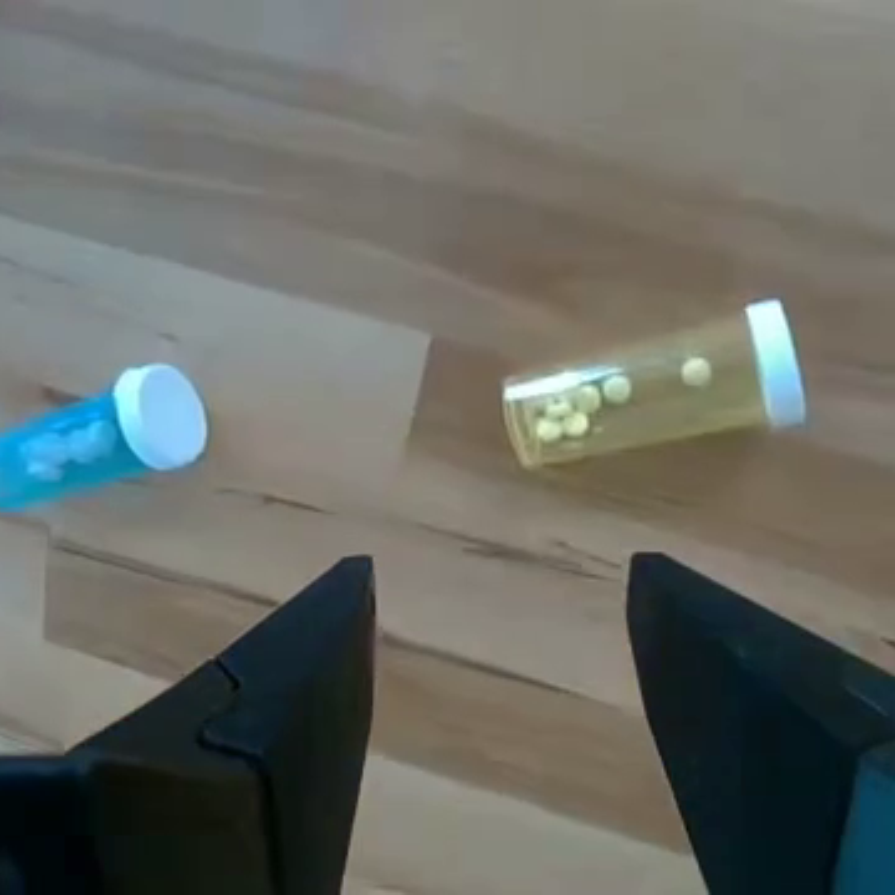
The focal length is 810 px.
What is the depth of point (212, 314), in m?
0.209
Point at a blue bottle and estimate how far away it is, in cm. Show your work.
Pixel: (133, 431)
Endpoints: (77, 403), (98, 485)
Apparent size = √((98 − 77)² + (485 − 403)²) = 85 px
Physical size ≈ 2.2 cm
Distance = focal length × physical size / apparent size = 810 × 2.2 / 85 = 21.0 cm
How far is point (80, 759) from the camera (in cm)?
3.6
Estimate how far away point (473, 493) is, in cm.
21.3
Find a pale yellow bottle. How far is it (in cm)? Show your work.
Pixel: (707, 381)
Endpoints: (512, 443), (797, 357)
Apparent size = √((797 − 512)² + (443 − 357)²) = 298 px
Physical size ≈ 7.0 cm
Distance = focal length × physical size / apparent size = 810 × 7.0 / 298 = 19.0 cm
